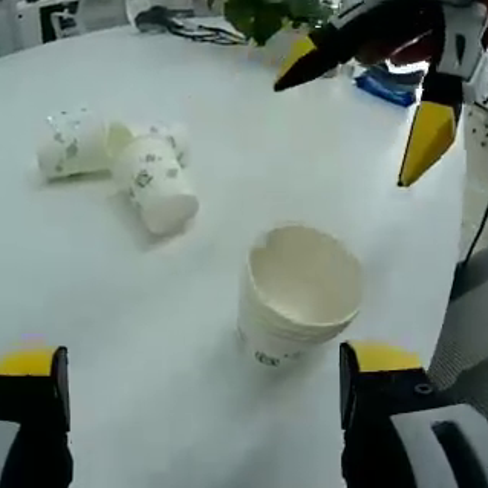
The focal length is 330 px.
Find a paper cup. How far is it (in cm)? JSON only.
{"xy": [150, 175], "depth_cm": 30.4}
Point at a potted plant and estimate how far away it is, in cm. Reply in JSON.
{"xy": [273, 6], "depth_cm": 69.0}
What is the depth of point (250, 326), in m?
0.185
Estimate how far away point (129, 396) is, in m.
0.201
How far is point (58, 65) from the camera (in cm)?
73.2
